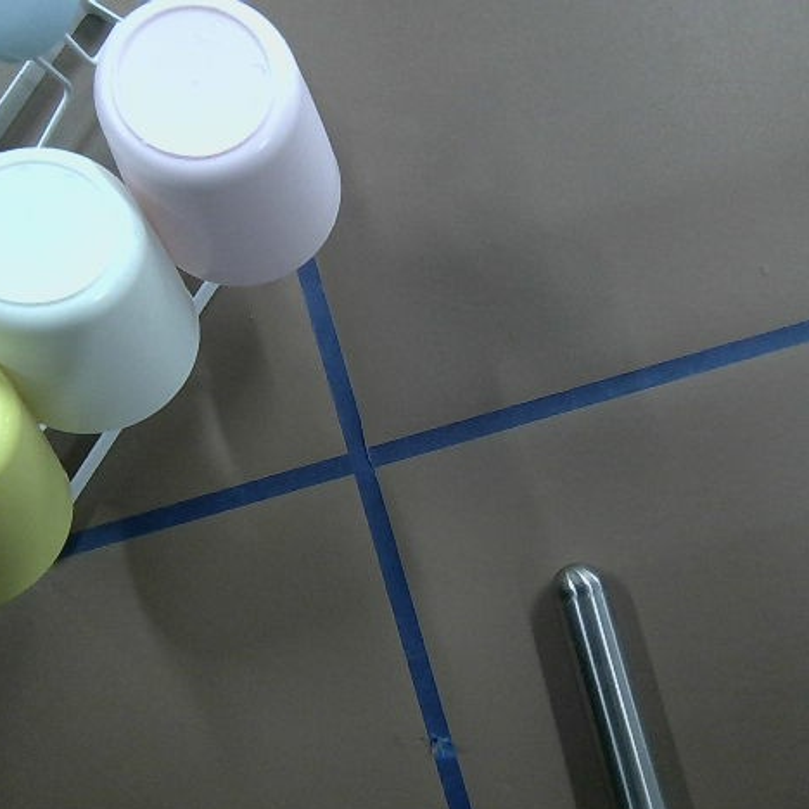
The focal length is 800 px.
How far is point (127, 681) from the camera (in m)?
0.365
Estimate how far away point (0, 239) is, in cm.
22.3
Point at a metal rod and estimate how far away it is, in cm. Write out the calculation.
Location: (586, 609)
Opposite edges: (592, 705), (632, 693)
Span in pixels = √((632 - 592)² + (705 - 693)²) = 42 px
True span ≈ 1.8 cm
Distance from the camera = focal length × true span / span in pixels = 800 × 1.8 / 42 = 34.3 cm
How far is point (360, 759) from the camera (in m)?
0.362
